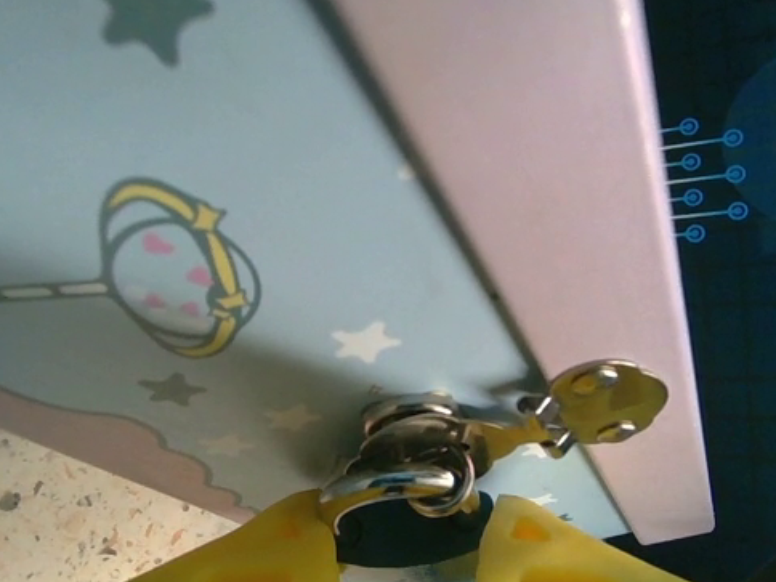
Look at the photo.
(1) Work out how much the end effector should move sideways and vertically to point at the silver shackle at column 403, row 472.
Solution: 0.1 centimeters to the left / 2.2 centimeters up
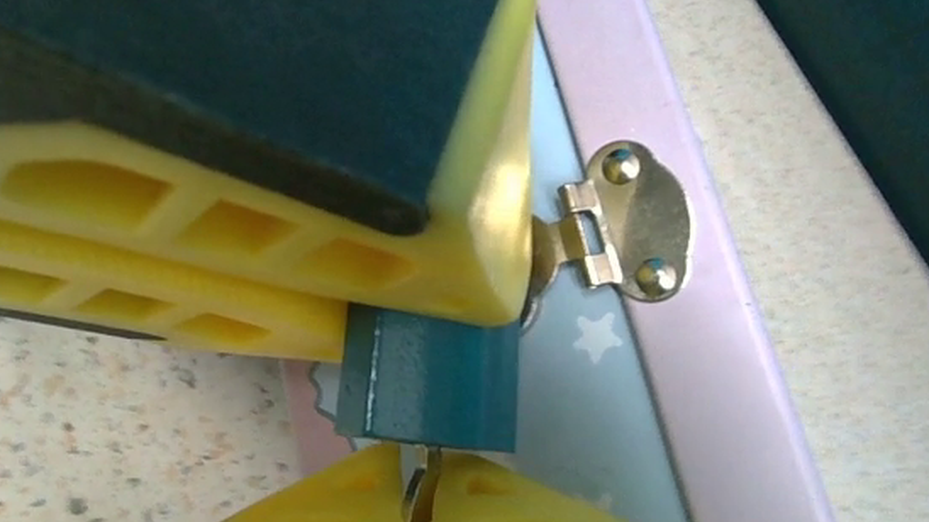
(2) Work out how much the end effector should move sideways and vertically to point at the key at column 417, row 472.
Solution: 0.1 centimeters to the left / 0.9 centimeters up
